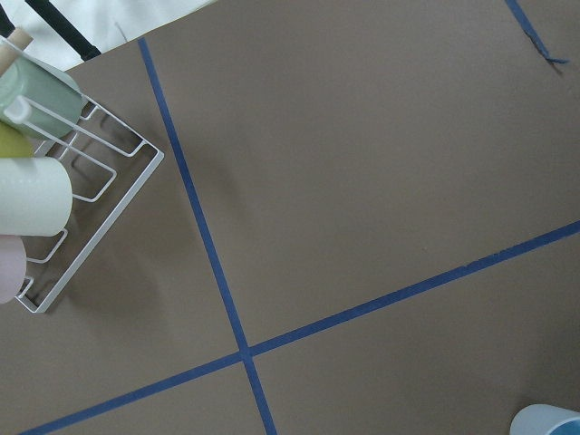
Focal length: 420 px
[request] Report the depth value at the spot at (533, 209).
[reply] About 16.0 inches.
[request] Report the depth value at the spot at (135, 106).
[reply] About 19.4 inches.
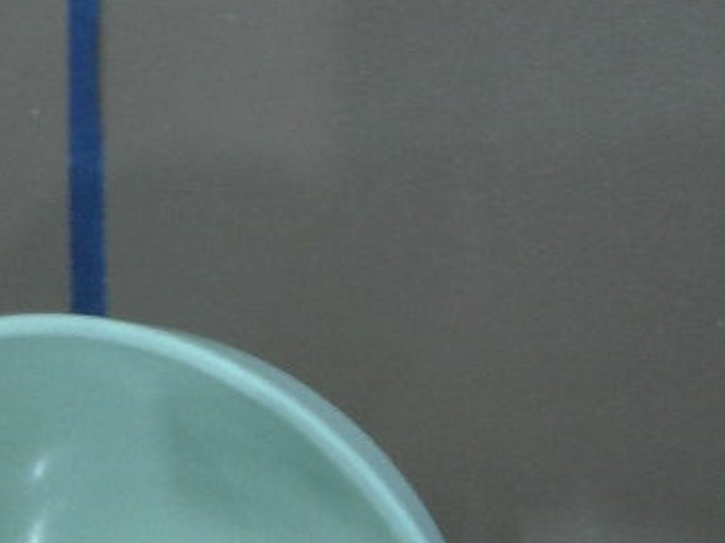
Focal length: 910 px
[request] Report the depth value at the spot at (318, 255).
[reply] About 8.4 inches.
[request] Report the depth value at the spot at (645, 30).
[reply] About 7.6 inches.
